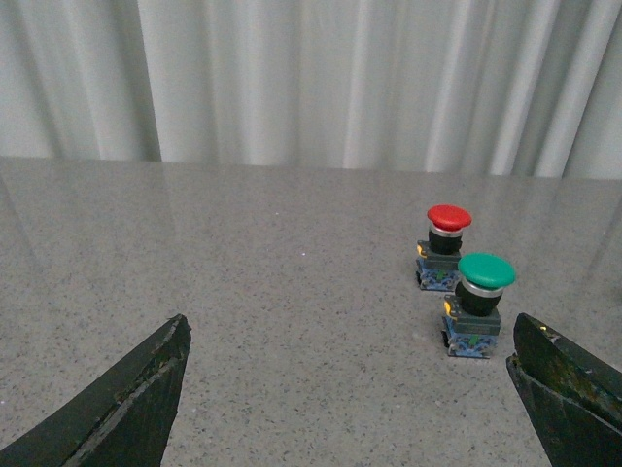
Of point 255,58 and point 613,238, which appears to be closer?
point 613,238

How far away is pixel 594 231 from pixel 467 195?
0.169 metres

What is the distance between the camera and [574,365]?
0.078 metres

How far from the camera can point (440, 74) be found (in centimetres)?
60.9

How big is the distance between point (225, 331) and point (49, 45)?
0.604 m

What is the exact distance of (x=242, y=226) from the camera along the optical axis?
0.482m

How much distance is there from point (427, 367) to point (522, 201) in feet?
1.312

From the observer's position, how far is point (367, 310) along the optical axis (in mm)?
345

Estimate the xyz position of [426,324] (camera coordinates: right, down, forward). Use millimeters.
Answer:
(99, 73, 331)

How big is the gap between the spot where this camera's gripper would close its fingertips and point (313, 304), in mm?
253

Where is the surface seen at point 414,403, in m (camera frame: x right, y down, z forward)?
(0.070, 0.111, 0.261)

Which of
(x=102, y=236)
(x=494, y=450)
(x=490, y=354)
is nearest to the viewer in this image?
(x=494, y=450)

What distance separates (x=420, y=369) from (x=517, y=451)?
7.7cm

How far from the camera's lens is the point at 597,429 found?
0.240 feet

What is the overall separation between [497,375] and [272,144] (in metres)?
0.506

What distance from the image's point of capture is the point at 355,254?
1.409 ft

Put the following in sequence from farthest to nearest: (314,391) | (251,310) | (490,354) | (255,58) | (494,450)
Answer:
(255,58) → (251,310) → (490,354) → (314,391) → (494,450)

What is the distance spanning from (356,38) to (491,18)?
0.676ft

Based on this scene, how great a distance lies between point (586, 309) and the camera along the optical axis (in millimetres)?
355

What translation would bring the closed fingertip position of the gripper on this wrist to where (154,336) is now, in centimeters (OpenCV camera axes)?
(-4.4, 0.0, -1.4)

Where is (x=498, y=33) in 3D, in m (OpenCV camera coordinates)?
(0.287, -0.315, 0.589)

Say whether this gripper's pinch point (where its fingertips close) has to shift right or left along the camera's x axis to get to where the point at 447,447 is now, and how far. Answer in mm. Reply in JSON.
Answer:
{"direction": "right", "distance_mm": 74}

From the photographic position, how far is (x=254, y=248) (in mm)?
435

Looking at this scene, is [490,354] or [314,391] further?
[490,354]

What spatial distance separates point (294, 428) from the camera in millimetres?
242

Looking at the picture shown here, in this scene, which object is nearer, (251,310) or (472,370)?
(472,370)

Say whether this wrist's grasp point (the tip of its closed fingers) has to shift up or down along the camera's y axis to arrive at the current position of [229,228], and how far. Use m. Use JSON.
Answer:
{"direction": "up", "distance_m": 0.035}
